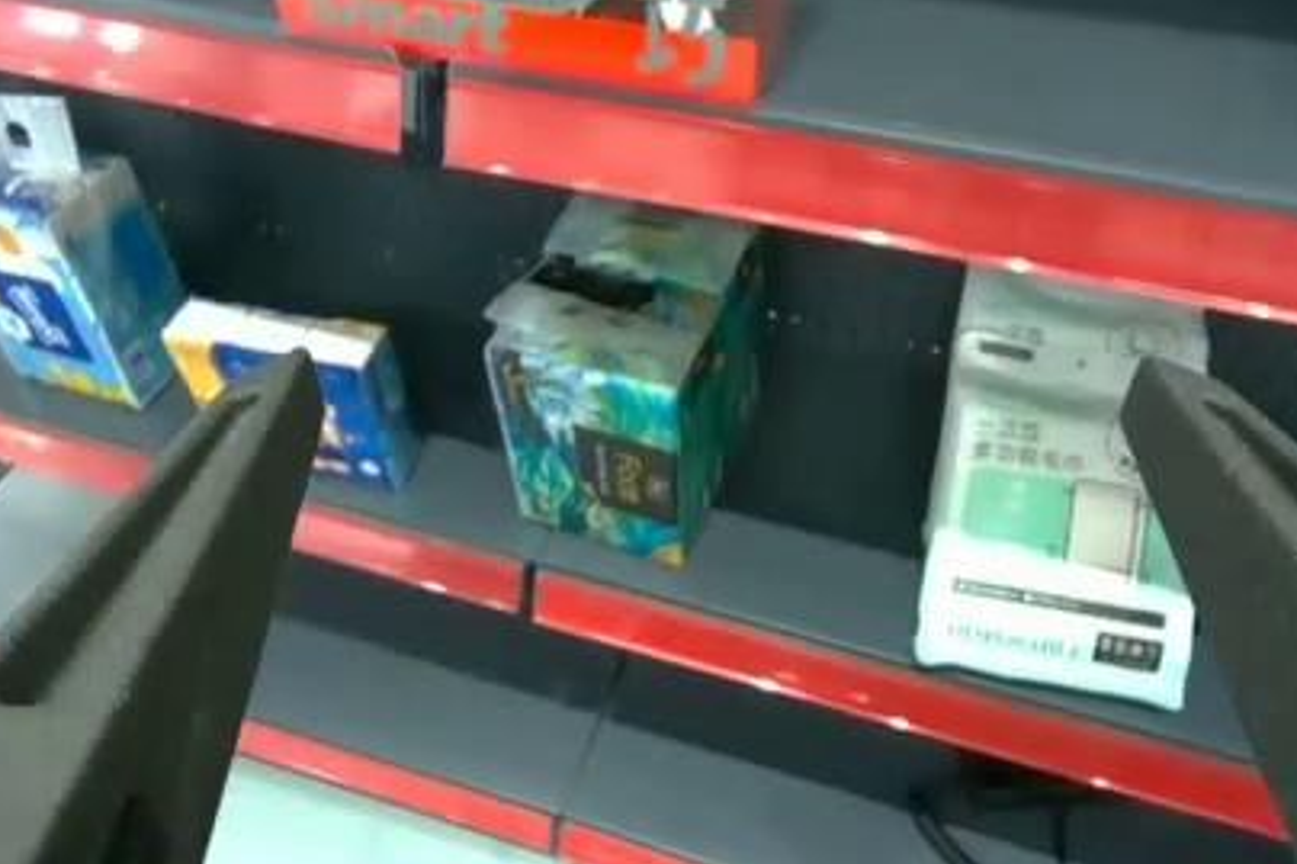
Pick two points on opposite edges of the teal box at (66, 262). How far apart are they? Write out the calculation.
True size ≈ 19.3 cm
Endpoints: (9, 166), (149, 400)
Size in the image = √((149 - 9)² + (400 - 166)²) = 273 px
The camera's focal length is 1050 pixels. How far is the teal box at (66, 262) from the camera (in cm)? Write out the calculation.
Distance from the camera = focal length × true size / size in the image = 1050 × 19.3 / 273 = 74.2 cm
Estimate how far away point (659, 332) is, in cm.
63.8
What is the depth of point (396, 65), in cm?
47.6
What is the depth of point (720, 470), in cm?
77.5
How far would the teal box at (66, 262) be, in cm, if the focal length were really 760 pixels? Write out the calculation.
Distance from the camera = focal length × true size / size in the image = 760 × 19.3 / 273 = 53.7 cm
